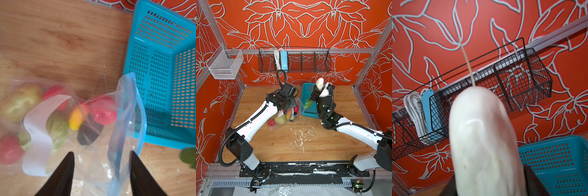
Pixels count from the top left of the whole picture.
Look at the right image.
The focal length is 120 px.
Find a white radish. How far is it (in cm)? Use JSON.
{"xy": [484, 148], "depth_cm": 6.5}
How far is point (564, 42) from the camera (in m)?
0.408
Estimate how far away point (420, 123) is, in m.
0.396
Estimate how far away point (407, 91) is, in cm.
47.9
